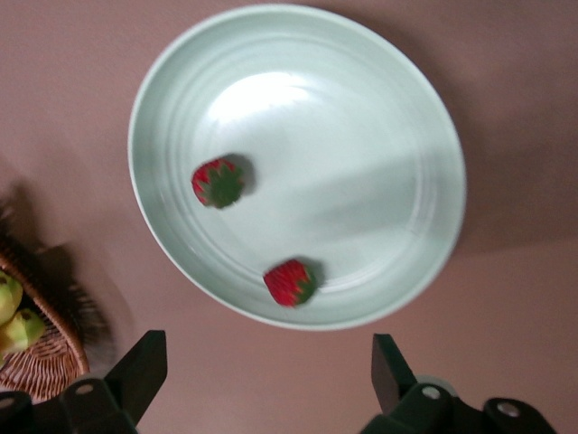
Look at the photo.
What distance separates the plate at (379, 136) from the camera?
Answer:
about 0.191m
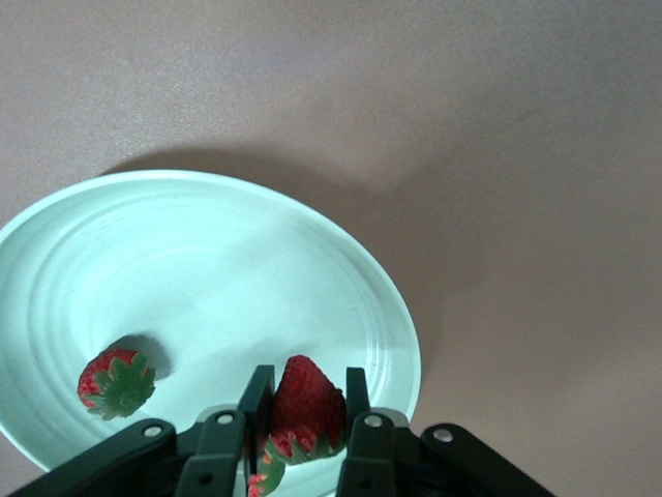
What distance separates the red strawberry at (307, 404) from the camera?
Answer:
about 0.143m
